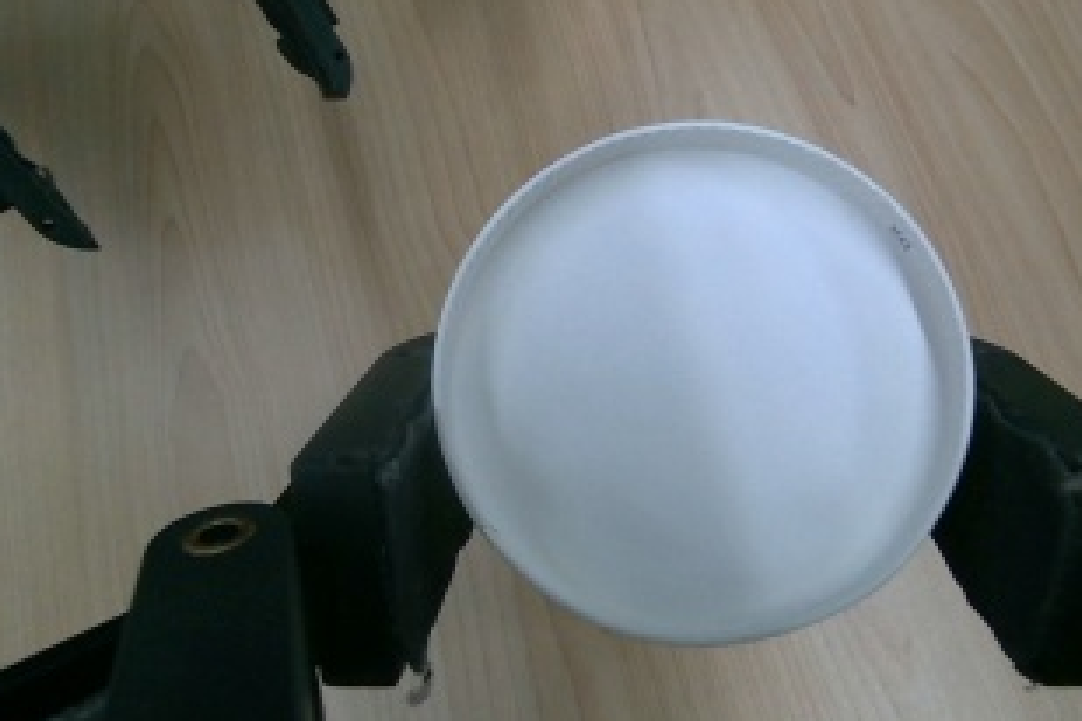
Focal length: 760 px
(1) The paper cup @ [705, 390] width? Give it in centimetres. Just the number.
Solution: 5.5
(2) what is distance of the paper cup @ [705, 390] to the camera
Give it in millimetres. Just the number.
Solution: 79
